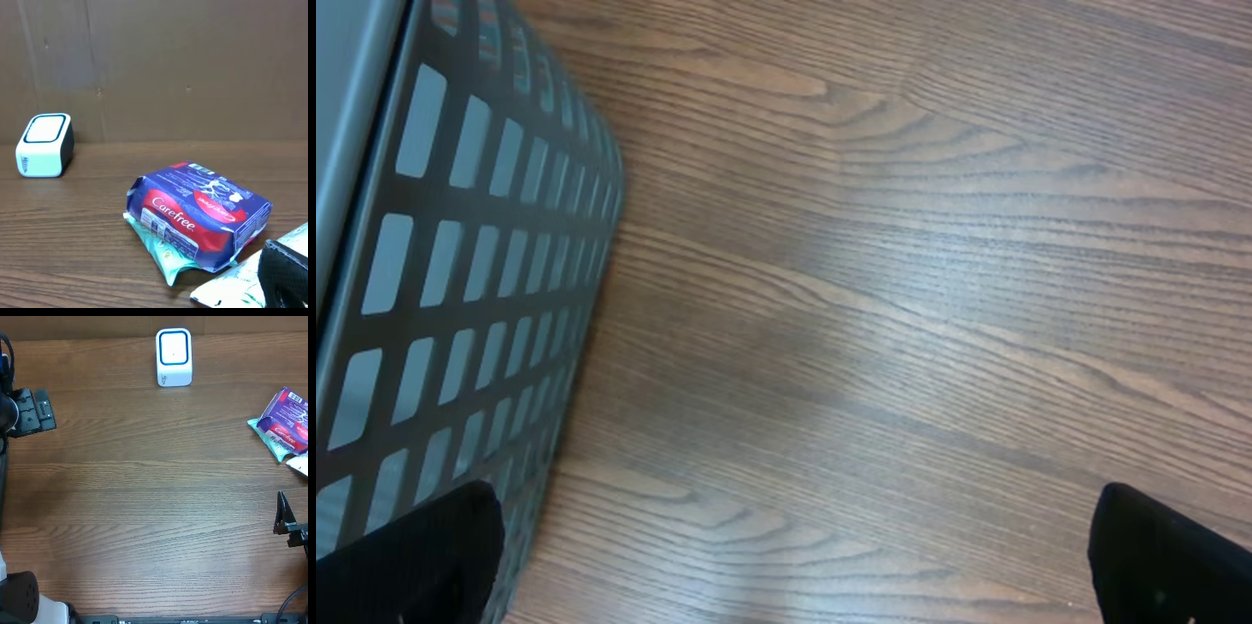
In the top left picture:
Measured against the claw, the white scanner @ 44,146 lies left.
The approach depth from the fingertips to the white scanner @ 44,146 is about 0.399 metres.
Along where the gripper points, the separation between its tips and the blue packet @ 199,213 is 0.150 metres.
